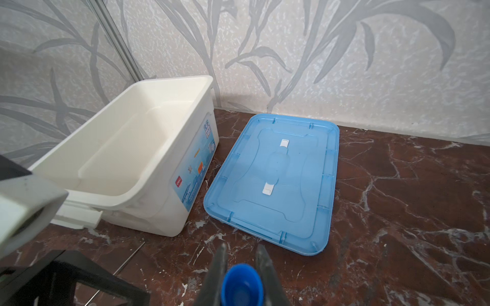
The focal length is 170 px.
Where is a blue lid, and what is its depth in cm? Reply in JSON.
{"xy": [271, 192], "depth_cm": 36.7}
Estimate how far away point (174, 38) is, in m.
0.576
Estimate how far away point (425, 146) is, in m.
0.386
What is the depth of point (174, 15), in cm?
52.6
